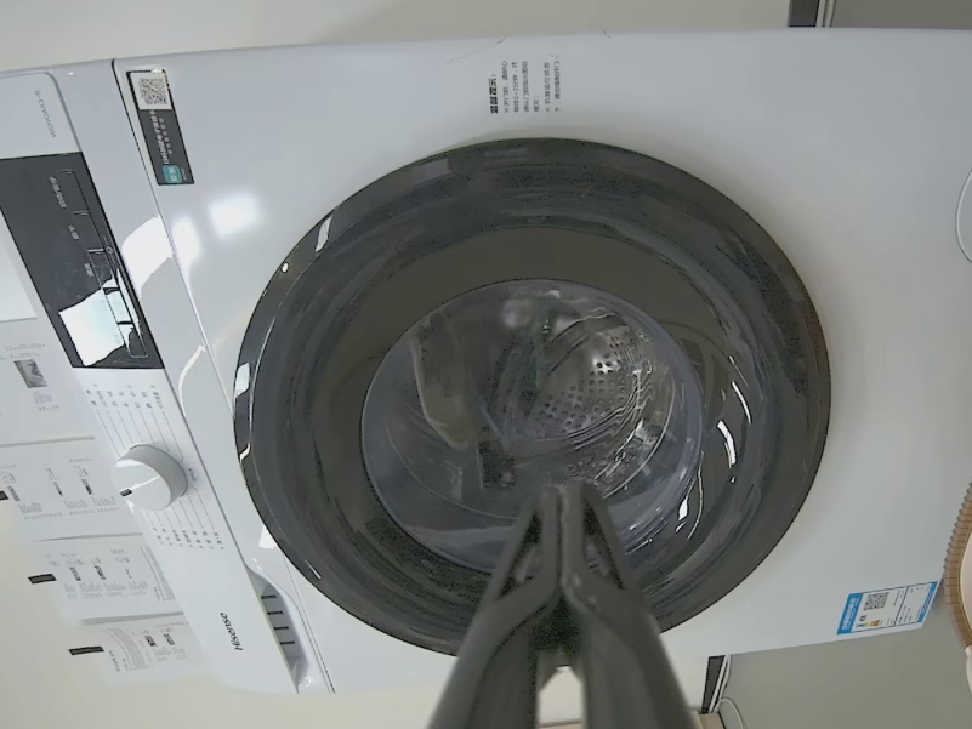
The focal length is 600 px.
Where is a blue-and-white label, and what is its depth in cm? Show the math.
Pixel: (893, 607)
Endpoints: (842, 615), (931, 601)
Apparent span = sqrt((931 - 842)^2 + (615 - 601)^2) = 90 px
Actual span: about 10.4 cm
Distance from the camera = focal length * actual span / apparent span = 600 * 10.4 / 90 = 69.3 cm
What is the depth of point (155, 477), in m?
0.51
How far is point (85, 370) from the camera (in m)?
0.47
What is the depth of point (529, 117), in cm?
39.4
